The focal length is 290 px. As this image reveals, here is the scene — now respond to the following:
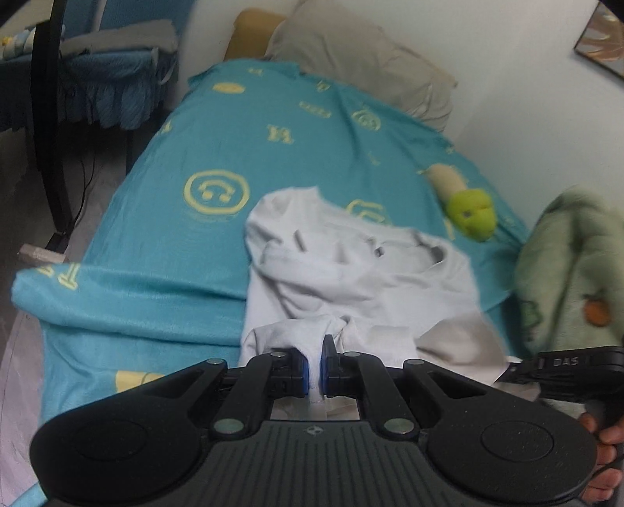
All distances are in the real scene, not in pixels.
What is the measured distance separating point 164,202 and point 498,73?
153.6 cm

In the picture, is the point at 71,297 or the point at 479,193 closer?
the point at 71,297

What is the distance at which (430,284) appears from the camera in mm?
320

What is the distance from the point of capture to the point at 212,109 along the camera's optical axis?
466 mm

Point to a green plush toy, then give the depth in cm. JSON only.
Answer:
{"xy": [472, 210], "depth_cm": 52.7}

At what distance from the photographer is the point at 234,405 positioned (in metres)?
0.068

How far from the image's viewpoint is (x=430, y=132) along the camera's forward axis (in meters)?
0.918

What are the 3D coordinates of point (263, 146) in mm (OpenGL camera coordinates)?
(-83, 201, -433)

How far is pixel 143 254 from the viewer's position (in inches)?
9.62

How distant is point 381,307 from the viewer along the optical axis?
0.874 feet

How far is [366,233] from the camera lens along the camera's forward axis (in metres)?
0.360

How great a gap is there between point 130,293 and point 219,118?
384 mm

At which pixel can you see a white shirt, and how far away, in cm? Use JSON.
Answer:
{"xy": [362, 273], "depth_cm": 25.6}

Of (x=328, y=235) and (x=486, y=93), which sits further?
(x=486, y=93)

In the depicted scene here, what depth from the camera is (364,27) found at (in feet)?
2.473

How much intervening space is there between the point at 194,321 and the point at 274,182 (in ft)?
0.771

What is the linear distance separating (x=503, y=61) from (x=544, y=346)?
1.365 metres

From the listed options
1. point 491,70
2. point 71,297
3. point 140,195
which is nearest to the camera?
point 71,297

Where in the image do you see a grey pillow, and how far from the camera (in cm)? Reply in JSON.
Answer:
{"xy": [359, 58], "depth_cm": 78.5}

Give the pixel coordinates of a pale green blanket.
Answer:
(573, 273)

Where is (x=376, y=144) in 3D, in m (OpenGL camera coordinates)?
(0.146, 0.303, -0.632)
